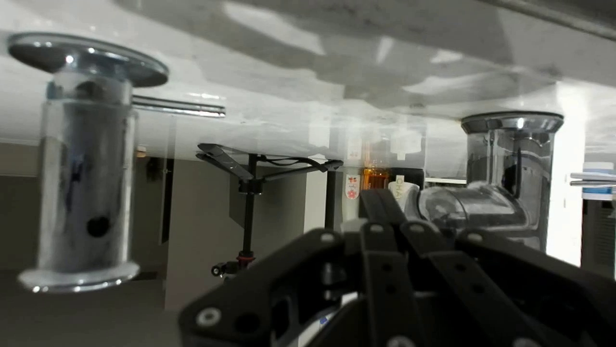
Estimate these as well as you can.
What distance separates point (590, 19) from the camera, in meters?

About 0.123 meters.

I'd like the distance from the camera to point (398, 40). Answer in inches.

About 3.9 inches.

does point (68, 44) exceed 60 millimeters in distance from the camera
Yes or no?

Yes

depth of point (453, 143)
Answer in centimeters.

Roughly 32.3 centimeters.

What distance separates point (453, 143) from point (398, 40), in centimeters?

roughly 24.8 centimeters

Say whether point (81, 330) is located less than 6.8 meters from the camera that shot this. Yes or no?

Yes

